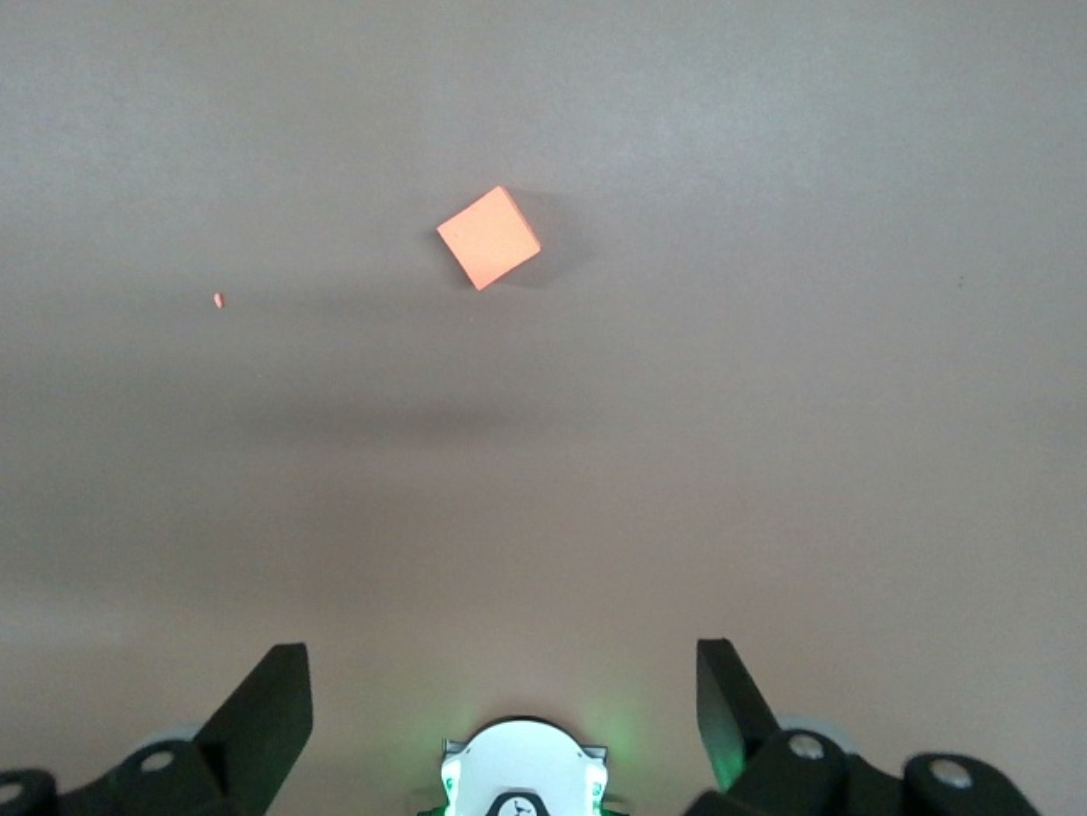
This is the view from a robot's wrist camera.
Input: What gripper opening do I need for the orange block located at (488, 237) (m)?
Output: Just about 0.062 metres.
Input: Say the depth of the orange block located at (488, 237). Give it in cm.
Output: Approximately 52.6 centimetres.
